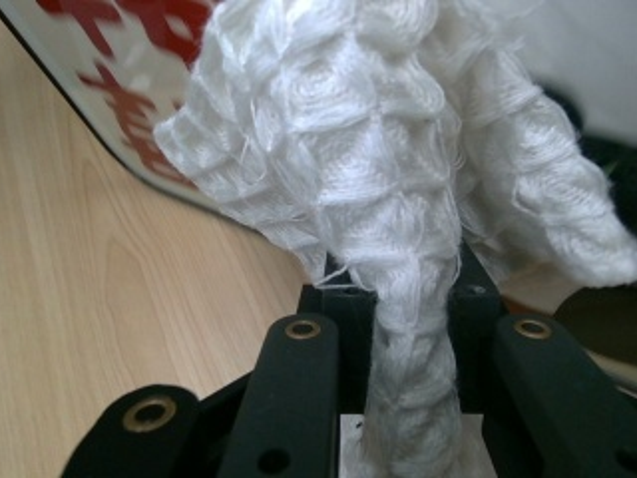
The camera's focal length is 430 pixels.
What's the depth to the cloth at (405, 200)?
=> about 7.2 centimetres
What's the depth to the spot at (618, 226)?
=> about 7.5 centimetres
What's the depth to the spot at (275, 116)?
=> about 7.7 centimetres
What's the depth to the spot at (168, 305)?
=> about 19.7 centimetres
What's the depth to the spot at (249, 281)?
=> about 18.4 centimetres
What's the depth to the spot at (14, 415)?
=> about 20.8 centimetres
